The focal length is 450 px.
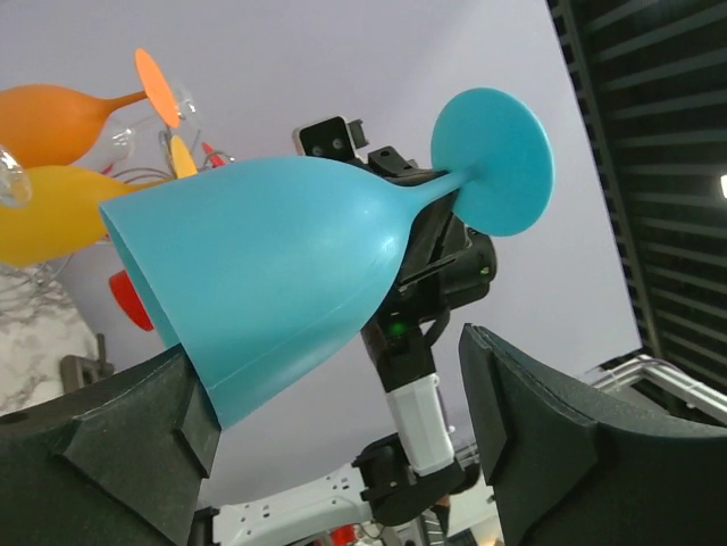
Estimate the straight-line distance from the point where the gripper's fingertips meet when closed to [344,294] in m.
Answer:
0.018

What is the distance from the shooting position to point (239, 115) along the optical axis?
749mm

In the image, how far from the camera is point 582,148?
31.53 inches

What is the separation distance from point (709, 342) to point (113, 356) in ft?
9.762

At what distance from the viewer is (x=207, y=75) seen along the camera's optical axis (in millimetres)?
731

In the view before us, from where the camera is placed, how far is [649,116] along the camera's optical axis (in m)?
2.051

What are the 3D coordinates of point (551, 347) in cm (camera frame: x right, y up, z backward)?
(36.9, -13.8, -88.9)

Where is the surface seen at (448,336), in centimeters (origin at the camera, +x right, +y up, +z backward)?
(15.4, -11.0, -85.0)

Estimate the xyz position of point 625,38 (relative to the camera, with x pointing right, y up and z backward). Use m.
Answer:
(1.116, 1.039, -1.904)

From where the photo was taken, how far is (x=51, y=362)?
62.9cm

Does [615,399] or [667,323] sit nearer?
[615,399]

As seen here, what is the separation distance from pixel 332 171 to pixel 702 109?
2.270 meters

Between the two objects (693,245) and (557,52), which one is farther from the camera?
(693,245)

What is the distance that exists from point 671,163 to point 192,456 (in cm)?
254.1

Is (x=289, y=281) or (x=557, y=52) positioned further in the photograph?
(x=557, y=52)

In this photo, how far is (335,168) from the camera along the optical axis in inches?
6.12

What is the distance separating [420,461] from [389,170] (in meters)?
0.361

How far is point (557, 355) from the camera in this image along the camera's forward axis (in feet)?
2.937

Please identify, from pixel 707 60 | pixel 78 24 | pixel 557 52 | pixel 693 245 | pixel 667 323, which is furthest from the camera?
pixel 667 323

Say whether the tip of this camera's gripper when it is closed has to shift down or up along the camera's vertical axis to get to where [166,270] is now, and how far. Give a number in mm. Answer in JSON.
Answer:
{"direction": "up", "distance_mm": 21}

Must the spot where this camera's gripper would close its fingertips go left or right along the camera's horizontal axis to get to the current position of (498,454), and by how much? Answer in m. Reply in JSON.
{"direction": "right", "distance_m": 0.038}

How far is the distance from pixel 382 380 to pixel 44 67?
0.730 m

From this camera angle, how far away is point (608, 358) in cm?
91.0

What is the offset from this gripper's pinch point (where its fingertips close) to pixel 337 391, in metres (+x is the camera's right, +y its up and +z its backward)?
(-0.050, -0.200, -0.715)

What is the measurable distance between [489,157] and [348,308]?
115 mm

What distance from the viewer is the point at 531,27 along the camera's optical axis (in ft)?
2.485

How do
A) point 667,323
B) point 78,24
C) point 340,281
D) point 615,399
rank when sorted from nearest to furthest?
point 615,399 < point 340,281 < point 78,24 < point 667,323
